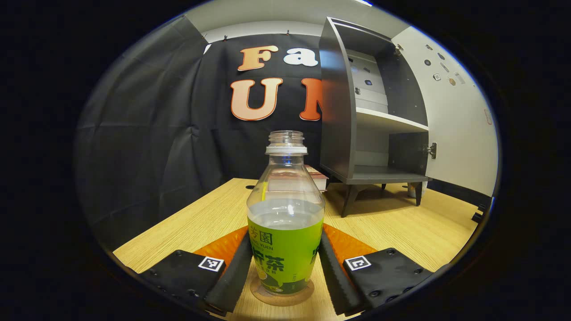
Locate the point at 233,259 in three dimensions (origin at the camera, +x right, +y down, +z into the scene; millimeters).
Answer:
(-36, 79, 73)

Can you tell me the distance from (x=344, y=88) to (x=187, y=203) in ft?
3.151

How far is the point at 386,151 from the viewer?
1.912 ft

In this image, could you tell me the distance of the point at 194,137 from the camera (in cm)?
72.5

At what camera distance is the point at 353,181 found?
1.088ft

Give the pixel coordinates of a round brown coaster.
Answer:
(303, 295)

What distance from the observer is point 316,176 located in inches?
16.39

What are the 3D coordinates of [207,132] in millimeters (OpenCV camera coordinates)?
(-471, -203, 770)

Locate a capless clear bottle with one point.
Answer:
(285, 214)

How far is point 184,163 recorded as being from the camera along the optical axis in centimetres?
66.5

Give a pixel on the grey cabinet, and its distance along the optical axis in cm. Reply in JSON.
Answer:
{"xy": [339, 111], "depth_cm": 39.9}

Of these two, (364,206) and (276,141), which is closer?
(276,141)

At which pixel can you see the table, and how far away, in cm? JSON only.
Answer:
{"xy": [200, 223], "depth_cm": 30.2}

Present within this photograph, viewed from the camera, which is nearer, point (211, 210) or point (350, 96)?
point (350, 96)

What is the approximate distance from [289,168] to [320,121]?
70.8cm

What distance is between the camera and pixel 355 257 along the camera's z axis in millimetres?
66

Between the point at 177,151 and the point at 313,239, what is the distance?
2.668ft

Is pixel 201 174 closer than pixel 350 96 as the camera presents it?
No

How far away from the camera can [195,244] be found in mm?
213

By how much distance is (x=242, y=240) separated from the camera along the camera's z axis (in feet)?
0.342

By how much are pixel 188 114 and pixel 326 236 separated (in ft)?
3.051
